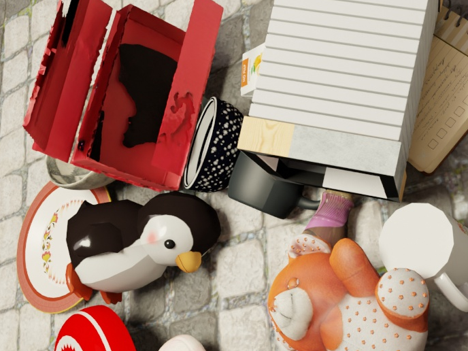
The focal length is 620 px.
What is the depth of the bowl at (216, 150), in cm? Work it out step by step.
Opposite edges: (227, 101), (202, 192)
True size: about 12.0 cm
Size in pixels = sqrt((227 - 202)^2 + (192 - 101)^2) = 94 px
Depth = focal length * true size / size in pixels = 620 * 12.0 / 94 = 79.1 cm
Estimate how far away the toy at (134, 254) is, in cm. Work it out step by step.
Opposite edges: (69, 254), (220, 234)
True size: about 19.7 cm
Size in pixels = sqrt((220 - 69)^2 + (254 - 234)^2) = 152 px
Depth = focal length * true size / size in pixels = 620 * 19.7 / 152 = 80.4 cm
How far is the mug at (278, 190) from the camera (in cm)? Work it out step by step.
Opposite edges: (235, 163), (317, 209)
True size: about 11.2 cm
Size in pixels = sqrt((317 - 235)^2 + (209 - 163)^2) = 94 px
Depth = focal length * true size / size in pixels = 620 * 11.2 / 94 = 73.9 cm
